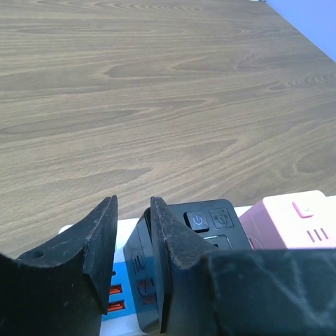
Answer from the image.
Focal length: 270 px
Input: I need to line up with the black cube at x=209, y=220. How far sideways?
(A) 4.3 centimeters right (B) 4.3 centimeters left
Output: (A) 4.3 centimeters right
